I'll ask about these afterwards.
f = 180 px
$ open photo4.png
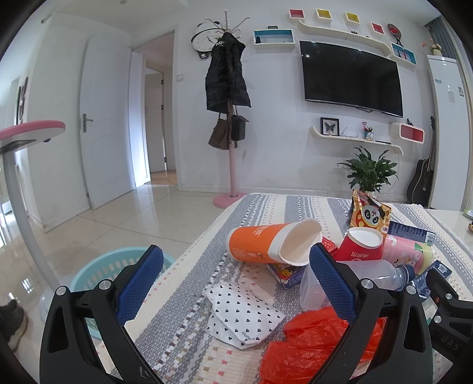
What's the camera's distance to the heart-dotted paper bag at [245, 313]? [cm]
15.4
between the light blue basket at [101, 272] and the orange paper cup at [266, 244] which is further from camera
light blue basket
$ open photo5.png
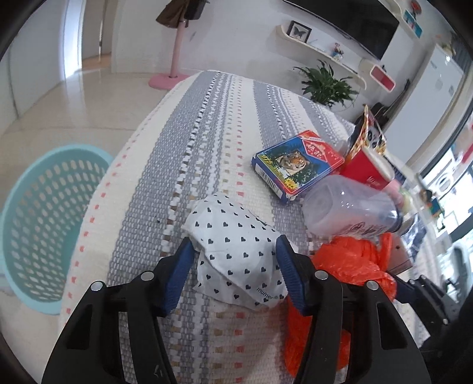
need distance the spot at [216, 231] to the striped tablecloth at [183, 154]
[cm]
9.8
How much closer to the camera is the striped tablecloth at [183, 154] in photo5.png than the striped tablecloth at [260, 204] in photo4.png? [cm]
29.9
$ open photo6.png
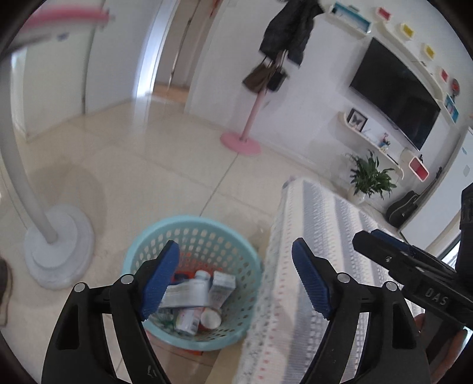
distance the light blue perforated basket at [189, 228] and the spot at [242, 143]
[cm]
125.3
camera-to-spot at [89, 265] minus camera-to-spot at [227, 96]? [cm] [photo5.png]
-19.7
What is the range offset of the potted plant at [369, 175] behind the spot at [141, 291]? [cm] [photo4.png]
110.1
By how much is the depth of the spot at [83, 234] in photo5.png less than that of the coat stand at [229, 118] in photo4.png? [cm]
126.5
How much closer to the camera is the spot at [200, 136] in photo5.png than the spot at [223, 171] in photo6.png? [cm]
97.9
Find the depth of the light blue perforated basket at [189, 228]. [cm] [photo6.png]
39.1
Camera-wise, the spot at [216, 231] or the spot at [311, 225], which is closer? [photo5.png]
spot at [216, 231]
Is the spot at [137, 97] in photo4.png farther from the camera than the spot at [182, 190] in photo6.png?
yes
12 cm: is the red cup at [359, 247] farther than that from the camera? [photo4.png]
yes
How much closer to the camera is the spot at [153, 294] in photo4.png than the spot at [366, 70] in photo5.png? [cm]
87.0
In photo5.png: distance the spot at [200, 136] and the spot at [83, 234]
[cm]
15.7
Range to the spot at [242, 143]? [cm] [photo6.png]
152.3
